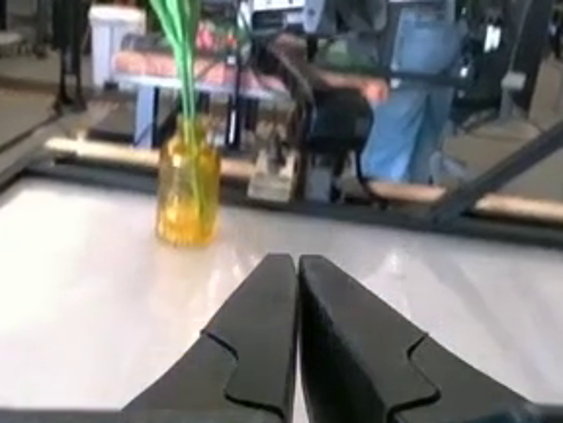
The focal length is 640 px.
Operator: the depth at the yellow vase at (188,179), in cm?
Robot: 63.5 cm.
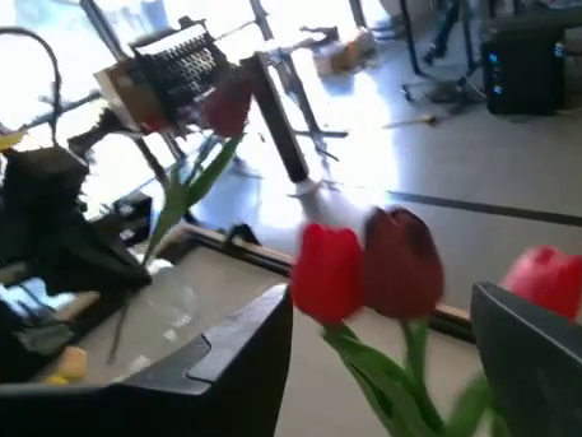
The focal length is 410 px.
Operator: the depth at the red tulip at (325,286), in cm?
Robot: 15.3 cm.
